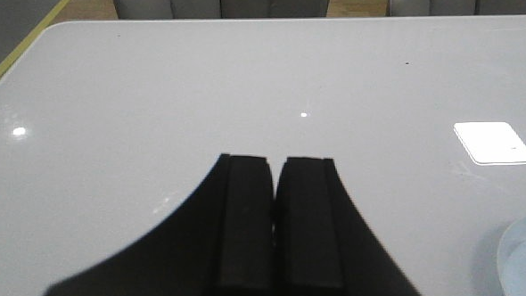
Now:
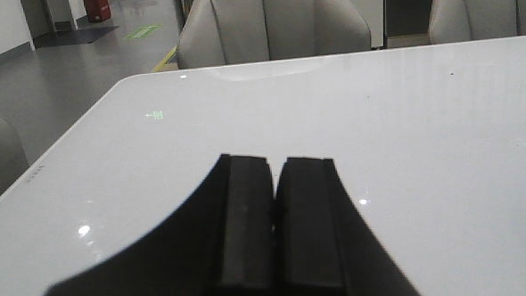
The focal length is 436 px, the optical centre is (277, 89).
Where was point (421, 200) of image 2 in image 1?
hidden
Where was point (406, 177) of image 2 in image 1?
hidden
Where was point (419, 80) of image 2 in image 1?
[373, 67]
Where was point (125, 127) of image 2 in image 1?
[50, 104]
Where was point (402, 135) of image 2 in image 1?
[349, 145]
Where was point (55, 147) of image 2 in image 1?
out of view
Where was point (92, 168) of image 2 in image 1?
[9, 163]
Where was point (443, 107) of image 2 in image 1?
[393, 109]
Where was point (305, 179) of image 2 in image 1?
on the gripper
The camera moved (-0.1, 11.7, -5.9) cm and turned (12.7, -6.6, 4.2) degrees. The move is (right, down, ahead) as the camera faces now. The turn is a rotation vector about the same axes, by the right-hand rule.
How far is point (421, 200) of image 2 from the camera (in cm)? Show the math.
Match in image 1: hidden, so can't triangulate
Depth by eye ≈ 42.5 cm
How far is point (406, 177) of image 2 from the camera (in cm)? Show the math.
Match in image 1: hidden, so can't triangulate
Depth by eye ≈ 46.4 cm
